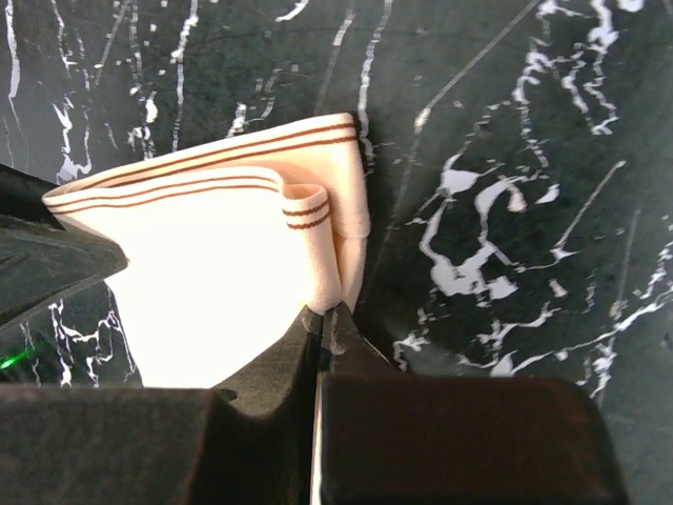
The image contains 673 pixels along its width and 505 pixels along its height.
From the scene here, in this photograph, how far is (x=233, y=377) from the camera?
0.281 feet

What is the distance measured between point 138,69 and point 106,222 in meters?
0.06

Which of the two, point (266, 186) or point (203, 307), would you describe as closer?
point (266, 186)

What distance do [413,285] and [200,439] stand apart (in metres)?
0.12

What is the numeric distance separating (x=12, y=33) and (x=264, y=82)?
14.5 centimetres

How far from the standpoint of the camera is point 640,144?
102 millimetres

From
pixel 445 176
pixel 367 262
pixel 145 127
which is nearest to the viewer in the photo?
pixel 445 176

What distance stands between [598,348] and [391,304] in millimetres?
63

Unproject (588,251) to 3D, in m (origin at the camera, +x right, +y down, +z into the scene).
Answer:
(0.065, 0.000, 0.116)

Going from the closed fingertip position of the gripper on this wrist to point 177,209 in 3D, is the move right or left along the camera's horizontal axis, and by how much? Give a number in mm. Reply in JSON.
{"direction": "left", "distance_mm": 56}

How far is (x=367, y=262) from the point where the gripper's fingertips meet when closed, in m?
0.02

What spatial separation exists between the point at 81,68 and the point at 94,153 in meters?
0.04

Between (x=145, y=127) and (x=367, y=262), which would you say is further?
(x=145, y=127)

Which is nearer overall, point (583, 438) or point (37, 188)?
point (583, 438)

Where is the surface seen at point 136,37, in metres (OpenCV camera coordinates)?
(-0.074, -0.080, 0.171)

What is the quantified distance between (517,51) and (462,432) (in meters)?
0.10

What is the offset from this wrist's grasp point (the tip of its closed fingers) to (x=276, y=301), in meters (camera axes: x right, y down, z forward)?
(-0.018, -0.001, 0.020)

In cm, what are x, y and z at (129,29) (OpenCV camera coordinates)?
(-7.7, -8.3, 17.1)

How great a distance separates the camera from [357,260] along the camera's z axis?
147mm

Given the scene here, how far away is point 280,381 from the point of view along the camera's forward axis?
8.1cm

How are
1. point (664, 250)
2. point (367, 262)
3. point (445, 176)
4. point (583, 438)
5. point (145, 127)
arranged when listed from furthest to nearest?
point (145, 127) → point (367, 262) → point (445, 176) → point (664, 250) → point (583, 438)

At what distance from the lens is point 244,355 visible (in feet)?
0.63

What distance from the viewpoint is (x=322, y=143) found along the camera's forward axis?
0.14m

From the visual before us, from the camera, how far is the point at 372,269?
0.503ft

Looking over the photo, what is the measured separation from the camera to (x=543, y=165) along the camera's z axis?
114 mm

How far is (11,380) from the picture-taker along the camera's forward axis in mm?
397

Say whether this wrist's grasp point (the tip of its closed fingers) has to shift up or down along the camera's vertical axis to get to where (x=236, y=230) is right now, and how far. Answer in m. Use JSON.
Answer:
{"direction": "up", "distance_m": 0.027}
